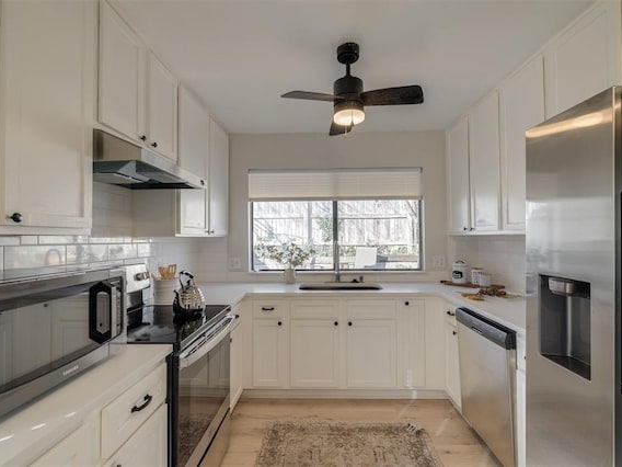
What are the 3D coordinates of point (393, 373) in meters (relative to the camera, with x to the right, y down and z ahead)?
(0.70, 1.18, 2.75)

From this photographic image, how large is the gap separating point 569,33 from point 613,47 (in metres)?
0.33

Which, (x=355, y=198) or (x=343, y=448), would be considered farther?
(x=355, y=198)

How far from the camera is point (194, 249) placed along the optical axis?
3288 millimetres

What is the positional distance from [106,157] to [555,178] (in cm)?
177

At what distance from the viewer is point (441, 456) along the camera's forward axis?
6.83 ft

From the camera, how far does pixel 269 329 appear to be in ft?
9.10

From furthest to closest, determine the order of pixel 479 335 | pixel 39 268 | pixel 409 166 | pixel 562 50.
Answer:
pixel 409 166
pixel 479 335
pixel 562 50
pixel 39 268

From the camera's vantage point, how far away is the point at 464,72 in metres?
2.16

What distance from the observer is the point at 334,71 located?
82.9 inches

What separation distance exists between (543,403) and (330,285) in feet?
6.90

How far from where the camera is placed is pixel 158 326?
1732mm

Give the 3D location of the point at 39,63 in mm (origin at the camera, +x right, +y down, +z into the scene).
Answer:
(-905, -569, 1093)

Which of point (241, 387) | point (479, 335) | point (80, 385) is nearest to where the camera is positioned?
point (80, 385)

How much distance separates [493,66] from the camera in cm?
207

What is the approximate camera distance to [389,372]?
2753mm

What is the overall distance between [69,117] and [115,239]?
0.97 m

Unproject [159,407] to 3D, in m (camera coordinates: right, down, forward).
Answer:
(-0.64, 0.73, 1.37)

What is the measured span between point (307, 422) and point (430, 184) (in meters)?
2.47

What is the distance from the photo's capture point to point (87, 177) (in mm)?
1339

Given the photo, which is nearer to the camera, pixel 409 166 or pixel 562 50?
pixel 562 50

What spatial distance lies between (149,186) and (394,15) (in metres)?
1.77

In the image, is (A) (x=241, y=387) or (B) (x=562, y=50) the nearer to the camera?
(B) (x=562, y=50)
